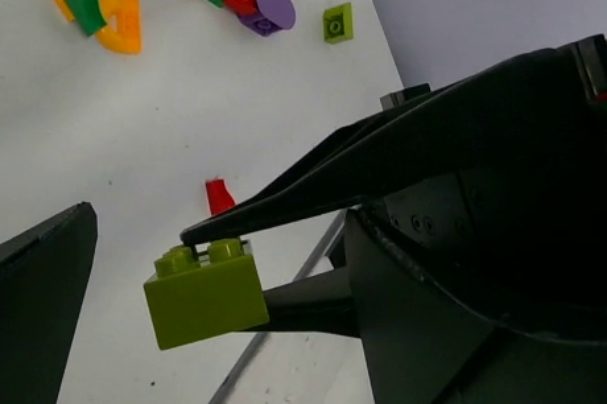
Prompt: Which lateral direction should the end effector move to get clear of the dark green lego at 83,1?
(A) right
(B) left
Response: A

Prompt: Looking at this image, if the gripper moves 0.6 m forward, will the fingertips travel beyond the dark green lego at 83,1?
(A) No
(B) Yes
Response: B

